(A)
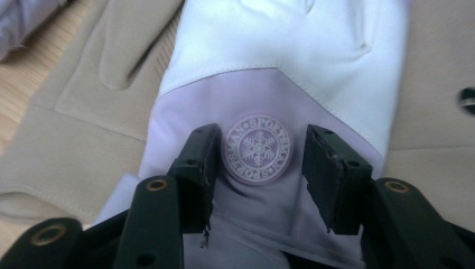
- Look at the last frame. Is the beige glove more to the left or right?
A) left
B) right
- A) left
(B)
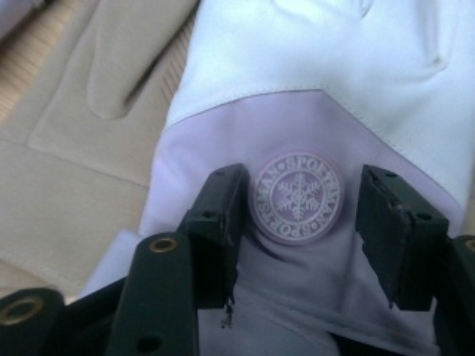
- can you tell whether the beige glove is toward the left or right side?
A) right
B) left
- B) left
